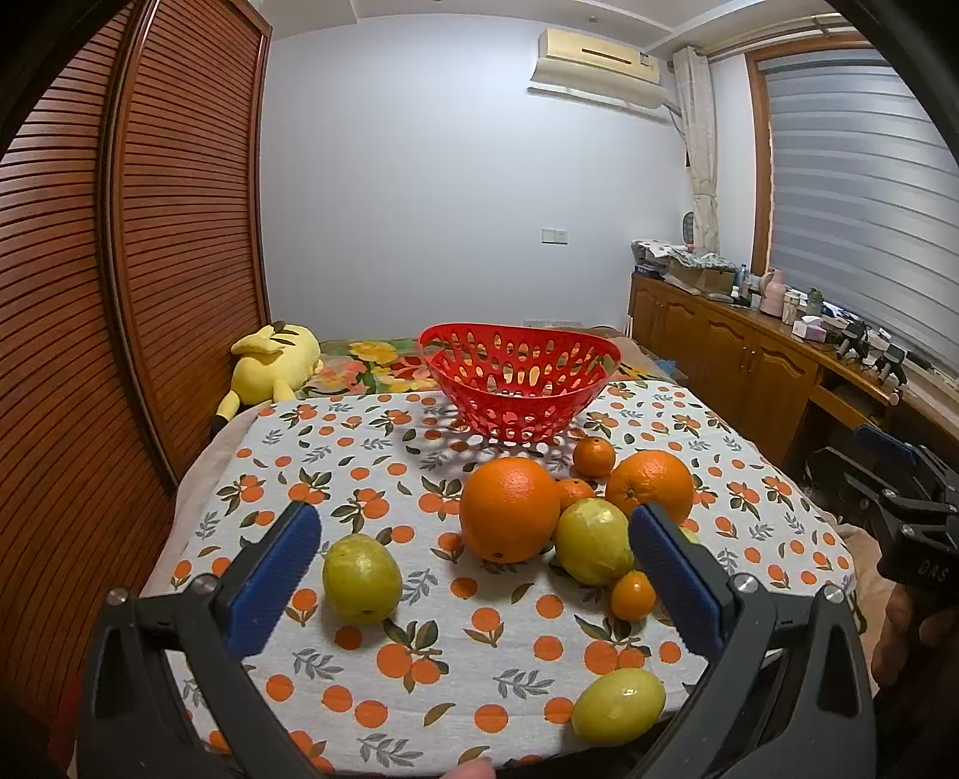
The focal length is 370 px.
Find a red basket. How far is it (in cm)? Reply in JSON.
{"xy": [519, 384], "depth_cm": 54.3}
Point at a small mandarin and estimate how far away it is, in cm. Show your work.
Pixel: (594, 456)
Endpoints: (594, 436), (594, 479)
Apparent span = 479 − 436 = 43 px
Real span ≈ 4.5 cm
Distance from the camera = focal length × real span ÷ apparent span = 370 × 4.5 ÷ 43 = 38.7 cm
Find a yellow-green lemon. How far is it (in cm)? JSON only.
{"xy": [592, 543], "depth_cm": 23.6}
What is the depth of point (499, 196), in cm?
196.5
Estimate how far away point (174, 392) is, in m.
0.643
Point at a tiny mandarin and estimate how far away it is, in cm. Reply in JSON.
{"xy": [633, 594], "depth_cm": 21.5}
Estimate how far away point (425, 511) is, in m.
0.329
